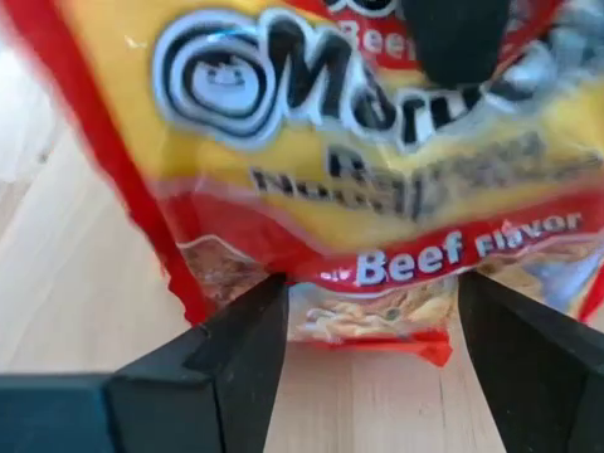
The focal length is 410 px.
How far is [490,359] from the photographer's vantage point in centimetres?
8.8

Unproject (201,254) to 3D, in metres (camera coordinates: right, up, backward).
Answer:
(-0.024, -0.007, -0.100)

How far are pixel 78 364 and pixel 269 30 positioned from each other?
0.13 m

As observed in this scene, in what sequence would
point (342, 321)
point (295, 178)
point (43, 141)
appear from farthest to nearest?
point (43, 141), point (342, 321), point (295, 178)

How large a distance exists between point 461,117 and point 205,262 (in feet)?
0.22

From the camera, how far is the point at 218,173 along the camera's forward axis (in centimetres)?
8.2

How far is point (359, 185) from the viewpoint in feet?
0.26

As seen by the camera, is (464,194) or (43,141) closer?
(464,194)

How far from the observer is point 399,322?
0.380ft

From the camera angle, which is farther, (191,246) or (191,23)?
(191,246)

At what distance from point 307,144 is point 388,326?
0.07 m

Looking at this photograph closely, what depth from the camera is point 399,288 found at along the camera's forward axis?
0.10 metres

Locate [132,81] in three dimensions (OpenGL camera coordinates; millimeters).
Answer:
(-29, 25, -73)

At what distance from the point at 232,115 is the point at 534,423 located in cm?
7.9

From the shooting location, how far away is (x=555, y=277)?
9.9 centimetres

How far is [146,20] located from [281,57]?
22mm

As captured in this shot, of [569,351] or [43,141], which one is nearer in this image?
[569,351]

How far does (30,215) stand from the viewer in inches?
6.78

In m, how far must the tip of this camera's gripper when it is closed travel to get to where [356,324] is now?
0.01

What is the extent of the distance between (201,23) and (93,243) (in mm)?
129

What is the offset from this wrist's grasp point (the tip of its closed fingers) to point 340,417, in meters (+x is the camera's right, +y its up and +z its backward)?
(-0.005, -0.049, -0.036)

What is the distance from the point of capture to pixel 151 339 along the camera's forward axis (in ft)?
0.49

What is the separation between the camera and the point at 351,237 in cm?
8.9

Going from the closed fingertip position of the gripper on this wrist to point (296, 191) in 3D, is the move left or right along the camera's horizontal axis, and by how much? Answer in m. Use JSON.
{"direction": "left", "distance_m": 0.020}

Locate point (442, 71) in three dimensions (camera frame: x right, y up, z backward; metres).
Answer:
(0.025, 0.028, -0.072)

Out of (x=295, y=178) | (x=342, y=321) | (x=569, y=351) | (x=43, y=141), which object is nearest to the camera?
(x=569, y=351)

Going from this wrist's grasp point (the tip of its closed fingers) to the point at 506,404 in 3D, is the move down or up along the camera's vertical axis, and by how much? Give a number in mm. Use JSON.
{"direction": "down", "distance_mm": 19}
